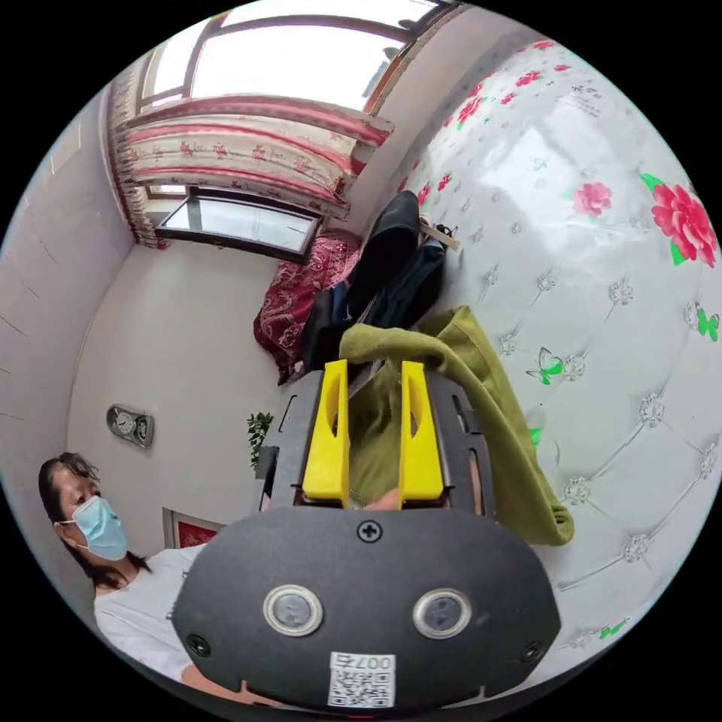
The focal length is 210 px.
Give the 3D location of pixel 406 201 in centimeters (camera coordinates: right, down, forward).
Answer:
(11.8, -44.1, 44.3)

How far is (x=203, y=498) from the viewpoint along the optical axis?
1.25 meters

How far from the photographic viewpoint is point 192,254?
5.485 feet

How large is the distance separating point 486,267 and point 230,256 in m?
2.47

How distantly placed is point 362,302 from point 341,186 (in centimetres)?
133.8

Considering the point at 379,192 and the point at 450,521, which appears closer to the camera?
the point at 450,521

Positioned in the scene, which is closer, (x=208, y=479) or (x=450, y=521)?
(x=450, y=521)

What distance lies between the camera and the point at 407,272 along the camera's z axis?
0.48 m

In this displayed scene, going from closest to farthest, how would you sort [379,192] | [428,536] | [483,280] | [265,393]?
[428,536], [483,280], [379,192], [265,393]

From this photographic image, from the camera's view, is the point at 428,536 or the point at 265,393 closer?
the point at 428,536

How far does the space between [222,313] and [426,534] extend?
222.1cm

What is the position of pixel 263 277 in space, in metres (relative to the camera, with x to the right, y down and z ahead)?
(-1.025, -0.952, 1.931)

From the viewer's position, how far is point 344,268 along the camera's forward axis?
5.288 ft

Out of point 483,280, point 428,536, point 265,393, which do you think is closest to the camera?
point 428,536

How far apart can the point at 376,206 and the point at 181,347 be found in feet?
6.85

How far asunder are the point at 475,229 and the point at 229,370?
6.352 feet

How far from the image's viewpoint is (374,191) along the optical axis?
1.27 meters

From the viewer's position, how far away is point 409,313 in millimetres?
578

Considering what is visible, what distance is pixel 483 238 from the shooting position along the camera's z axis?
0.39 metres

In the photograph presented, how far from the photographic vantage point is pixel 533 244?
0.26 meters

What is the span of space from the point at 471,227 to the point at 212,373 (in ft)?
6.56

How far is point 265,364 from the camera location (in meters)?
1.78

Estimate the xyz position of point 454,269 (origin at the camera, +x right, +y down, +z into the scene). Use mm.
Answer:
(240, -257, 477)
